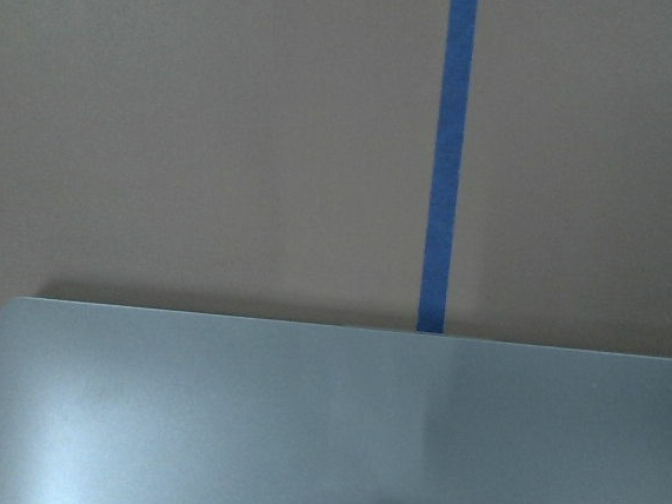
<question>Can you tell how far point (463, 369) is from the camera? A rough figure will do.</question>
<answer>Point (463, 369) sits about 195 millimetres away.</answer>
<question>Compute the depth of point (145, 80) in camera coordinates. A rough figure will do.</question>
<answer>Close to 210 millimetres.</answer>
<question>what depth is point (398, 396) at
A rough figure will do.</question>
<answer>About 195 millimetres from the camera.</answer>
